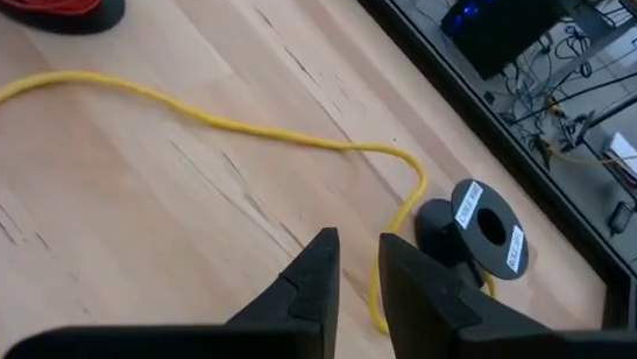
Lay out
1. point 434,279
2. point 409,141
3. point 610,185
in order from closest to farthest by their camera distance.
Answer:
point 434,279
point 409,141
point 610,185

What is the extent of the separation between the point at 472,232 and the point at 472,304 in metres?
0.169

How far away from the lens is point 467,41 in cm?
223.6

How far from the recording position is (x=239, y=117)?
0.734 ft

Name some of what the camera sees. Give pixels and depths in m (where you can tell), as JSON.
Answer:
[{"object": "yellow cord", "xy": [219, 121]}, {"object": "small black reel", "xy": [481, 232], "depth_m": 0.224}]

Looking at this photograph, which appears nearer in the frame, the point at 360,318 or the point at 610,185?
the point at 360,318

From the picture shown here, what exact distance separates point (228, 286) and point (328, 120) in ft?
0.440

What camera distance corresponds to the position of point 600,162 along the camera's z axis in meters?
2.407

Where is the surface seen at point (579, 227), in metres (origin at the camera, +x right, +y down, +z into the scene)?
(0.234, 0.043, 0.331)

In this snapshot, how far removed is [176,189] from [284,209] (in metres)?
0.057

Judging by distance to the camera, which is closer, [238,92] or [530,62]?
[238,92]

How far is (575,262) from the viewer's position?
1.065 ft

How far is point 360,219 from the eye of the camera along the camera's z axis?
230mm

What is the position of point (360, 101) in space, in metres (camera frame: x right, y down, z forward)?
(0.032, -0.059, 0.287)

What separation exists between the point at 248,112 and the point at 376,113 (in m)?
0.107

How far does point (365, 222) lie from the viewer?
231 mm

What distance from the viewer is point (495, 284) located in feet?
0.850

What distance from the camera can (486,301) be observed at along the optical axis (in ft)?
0.216
